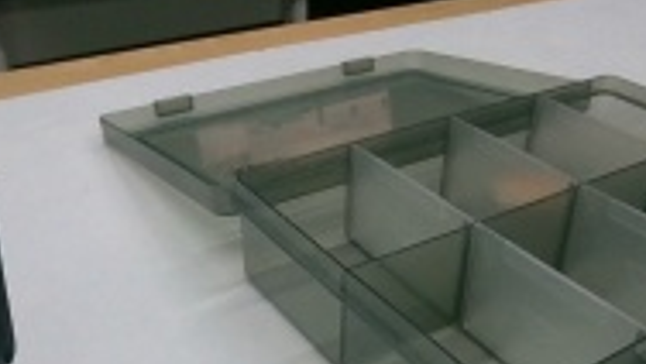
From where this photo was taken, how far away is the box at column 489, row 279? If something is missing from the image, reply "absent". 22.4 cm
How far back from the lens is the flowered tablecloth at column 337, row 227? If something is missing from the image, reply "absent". absent
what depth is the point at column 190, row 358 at 23.0 cm
